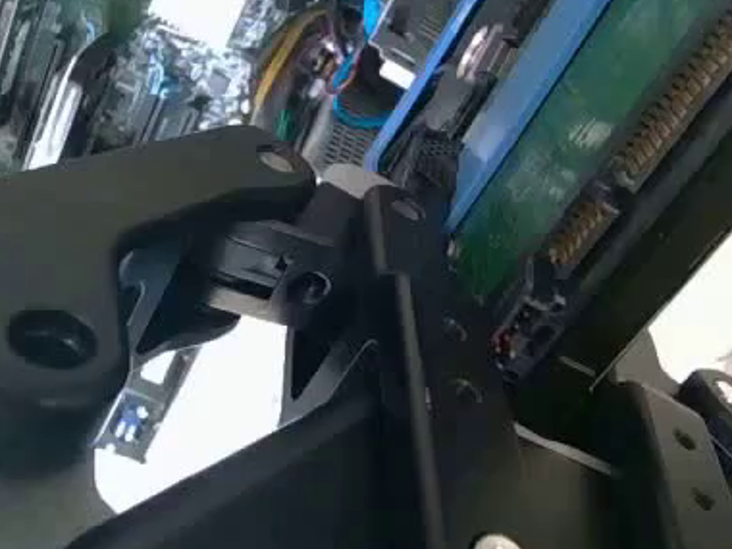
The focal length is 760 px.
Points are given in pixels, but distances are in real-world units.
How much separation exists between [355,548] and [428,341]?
1.00 inches

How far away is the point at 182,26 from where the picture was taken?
43.4 cm

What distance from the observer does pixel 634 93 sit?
9.4 centimetres

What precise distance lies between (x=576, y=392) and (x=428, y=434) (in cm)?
4.0

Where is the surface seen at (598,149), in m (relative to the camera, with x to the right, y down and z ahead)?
(0.031, -0.017, 0.099)

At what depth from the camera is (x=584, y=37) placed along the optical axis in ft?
0.368

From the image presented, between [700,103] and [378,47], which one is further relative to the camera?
[378,47]

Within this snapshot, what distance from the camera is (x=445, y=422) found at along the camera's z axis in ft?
0.251

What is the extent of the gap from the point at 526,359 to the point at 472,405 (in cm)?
2.8

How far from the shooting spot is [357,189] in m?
0.120

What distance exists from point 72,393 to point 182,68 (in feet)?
1.376

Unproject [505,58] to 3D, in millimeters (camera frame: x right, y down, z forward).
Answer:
(26, -41, 139)

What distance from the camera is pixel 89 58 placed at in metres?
0.402

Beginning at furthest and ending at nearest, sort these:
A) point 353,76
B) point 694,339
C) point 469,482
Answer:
point 694,339
point 353,76
point 469,482

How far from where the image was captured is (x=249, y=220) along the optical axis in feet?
0.337

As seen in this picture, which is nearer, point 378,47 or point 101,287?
point 101,287

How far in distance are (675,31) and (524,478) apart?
5.8 cm

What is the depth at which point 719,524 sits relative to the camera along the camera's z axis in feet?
0.263

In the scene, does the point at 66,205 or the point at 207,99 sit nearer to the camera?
the point at 66,205

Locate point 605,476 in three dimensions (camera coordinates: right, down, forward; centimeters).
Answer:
(2.9, 2.5, 9.1)

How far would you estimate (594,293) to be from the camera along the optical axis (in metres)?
0.099

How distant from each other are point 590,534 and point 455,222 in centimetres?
6.1

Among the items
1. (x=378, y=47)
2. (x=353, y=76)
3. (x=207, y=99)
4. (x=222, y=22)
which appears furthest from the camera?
(x=207, y=99)
